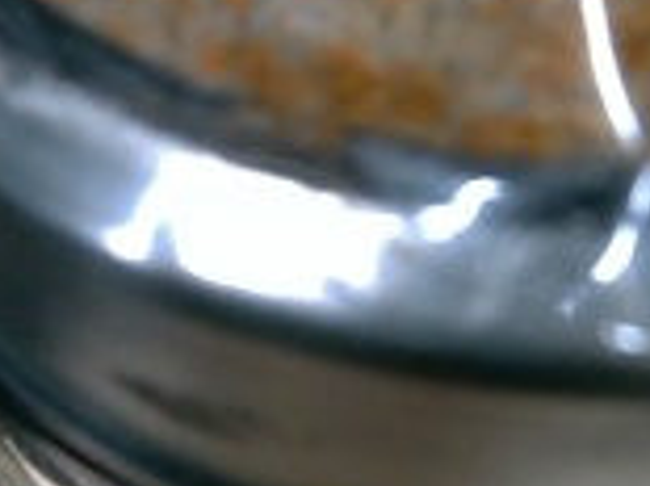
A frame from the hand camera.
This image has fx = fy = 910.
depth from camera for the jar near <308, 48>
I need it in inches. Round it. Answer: About 7 in
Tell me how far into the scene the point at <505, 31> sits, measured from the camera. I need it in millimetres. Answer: About 178 mm
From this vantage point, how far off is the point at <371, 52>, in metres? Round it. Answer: About 0.17 m
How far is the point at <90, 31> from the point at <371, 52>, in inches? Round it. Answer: About 2 in
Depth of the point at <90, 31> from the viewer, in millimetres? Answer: About 166 mm
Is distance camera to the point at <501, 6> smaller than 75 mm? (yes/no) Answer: No
